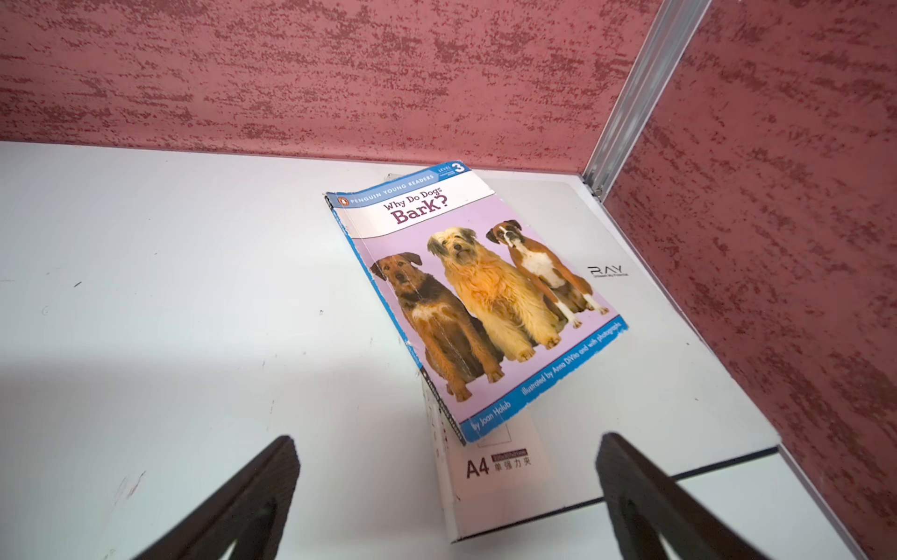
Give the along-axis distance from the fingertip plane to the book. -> Around 140 mm.
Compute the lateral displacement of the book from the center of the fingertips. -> Right 23 mm.
